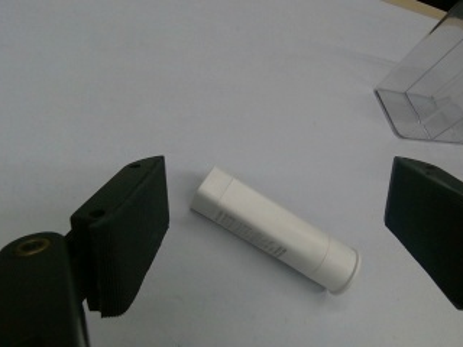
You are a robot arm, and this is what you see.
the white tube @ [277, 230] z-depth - 0.156 metres
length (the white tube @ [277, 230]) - 0.088 metres
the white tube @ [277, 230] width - 0.024 metres
